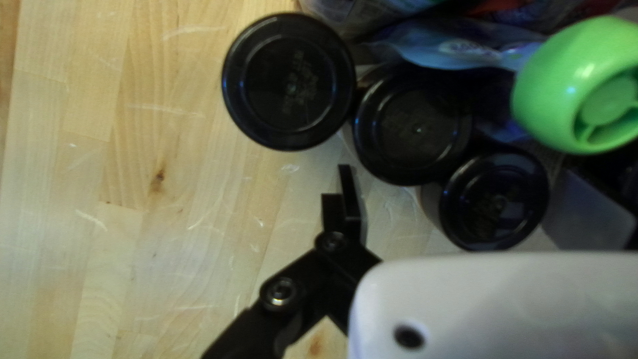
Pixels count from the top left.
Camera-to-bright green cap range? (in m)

0.081

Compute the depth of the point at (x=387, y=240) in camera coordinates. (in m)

0.258

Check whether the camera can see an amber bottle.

no

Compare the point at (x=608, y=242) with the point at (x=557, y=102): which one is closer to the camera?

point at (x=557, y=102)

